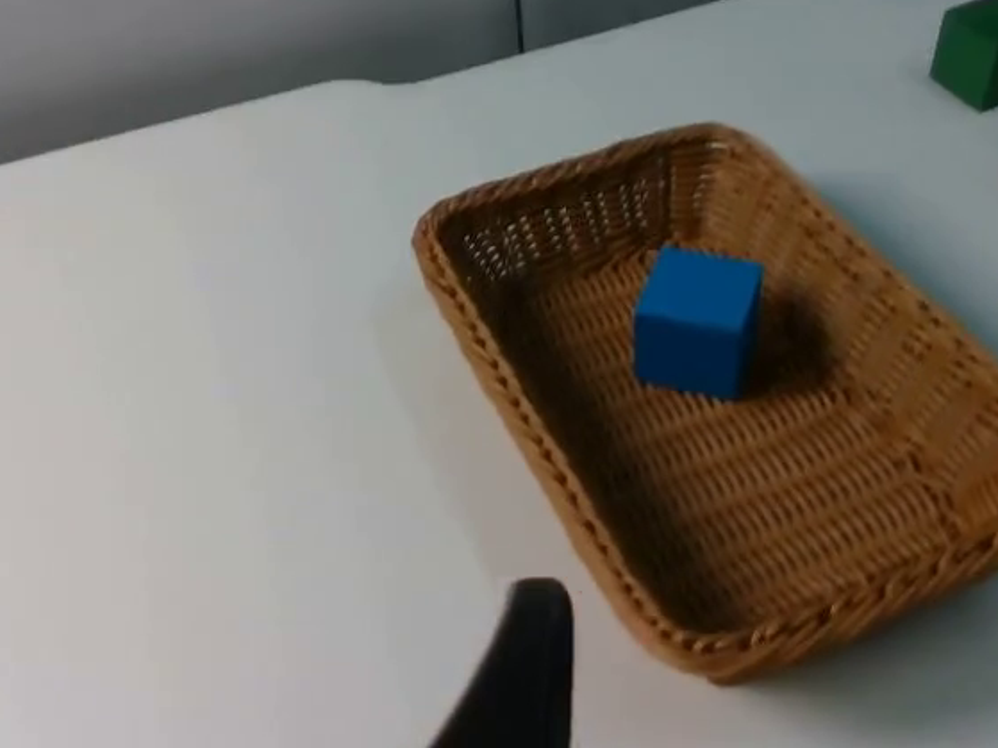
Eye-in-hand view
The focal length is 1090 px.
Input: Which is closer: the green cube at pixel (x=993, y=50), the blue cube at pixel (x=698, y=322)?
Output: The blue cube.
